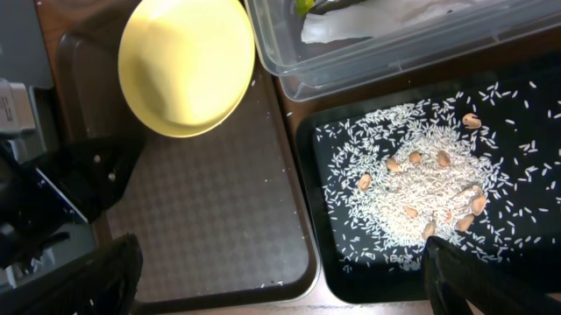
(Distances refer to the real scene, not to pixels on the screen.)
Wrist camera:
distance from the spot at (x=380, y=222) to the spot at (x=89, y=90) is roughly 419mm
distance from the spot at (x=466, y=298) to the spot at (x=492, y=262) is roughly 251mm
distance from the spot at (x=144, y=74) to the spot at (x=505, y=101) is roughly 400mm
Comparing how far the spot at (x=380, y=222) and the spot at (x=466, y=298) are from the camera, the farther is the spot at (x=380, y=222).
